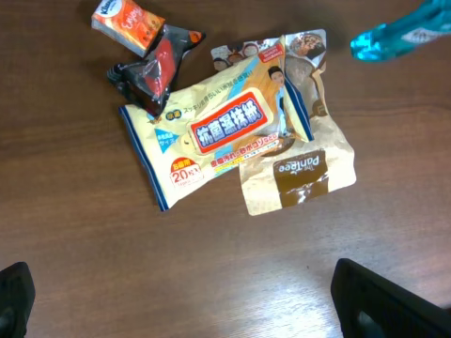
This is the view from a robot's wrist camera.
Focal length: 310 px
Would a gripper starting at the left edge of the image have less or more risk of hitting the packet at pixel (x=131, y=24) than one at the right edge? more
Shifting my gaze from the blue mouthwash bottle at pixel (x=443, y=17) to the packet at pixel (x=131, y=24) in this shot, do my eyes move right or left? left
